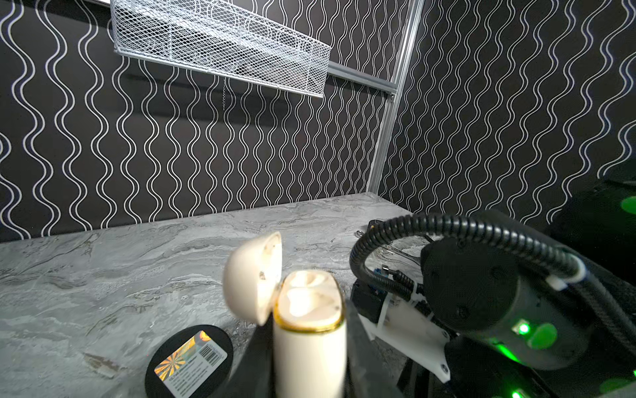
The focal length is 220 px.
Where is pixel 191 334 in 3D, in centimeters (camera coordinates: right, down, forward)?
(-14.4, 16.2, 26.3)

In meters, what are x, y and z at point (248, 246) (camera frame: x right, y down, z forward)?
(-0.023, 0.019, 0.078)

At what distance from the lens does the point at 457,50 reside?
72.8cm

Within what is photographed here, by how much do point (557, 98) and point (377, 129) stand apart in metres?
0.519

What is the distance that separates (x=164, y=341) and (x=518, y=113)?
0.891 m

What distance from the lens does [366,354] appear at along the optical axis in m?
0.066

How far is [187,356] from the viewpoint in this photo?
241mm

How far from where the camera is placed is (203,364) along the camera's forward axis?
0.237 m

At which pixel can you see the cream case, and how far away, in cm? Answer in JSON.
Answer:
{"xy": [310, 347], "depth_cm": 5.8}

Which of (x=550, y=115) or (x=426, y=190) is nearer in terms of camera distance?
(x=550, y=115)

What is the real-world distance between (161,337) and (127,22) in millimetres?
402

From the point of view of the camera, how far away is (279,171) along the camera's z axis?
0.712 meters

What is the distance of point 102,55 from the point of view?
0.399 m

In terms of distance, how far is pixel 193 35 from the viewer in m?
0.371

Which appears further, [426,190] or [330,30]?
[426,190]

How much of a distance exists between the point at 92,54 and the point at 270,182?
1.471 feet

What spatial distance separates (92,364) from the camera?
23.8cm
